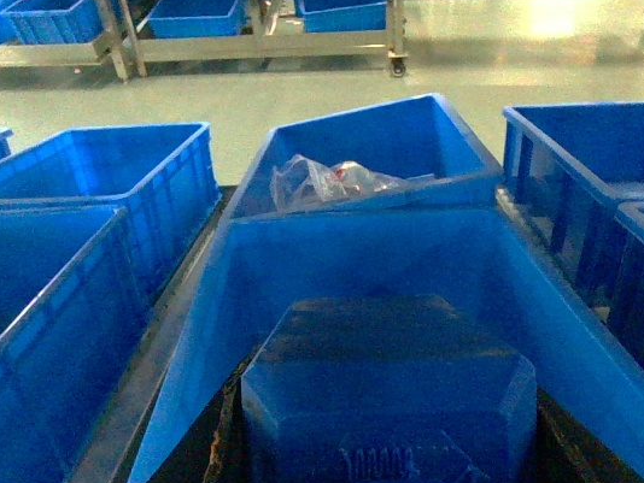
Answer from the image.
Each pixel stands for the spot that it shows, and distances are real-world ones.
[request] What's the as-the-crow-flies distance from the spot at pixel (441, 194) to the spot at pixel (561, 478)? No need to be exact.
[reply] 54 centimeters
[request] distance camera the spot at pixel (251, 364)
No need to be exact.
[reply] 8 centimeters
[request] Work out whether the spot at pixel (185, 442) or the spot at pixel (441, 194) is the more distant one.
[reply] The spot at pixel (441, 194)
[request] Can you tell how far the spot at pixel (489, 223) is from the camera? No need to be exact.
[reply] 56 centimeters
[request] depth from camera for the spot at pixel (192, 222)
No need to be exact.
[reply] 91 centimeters
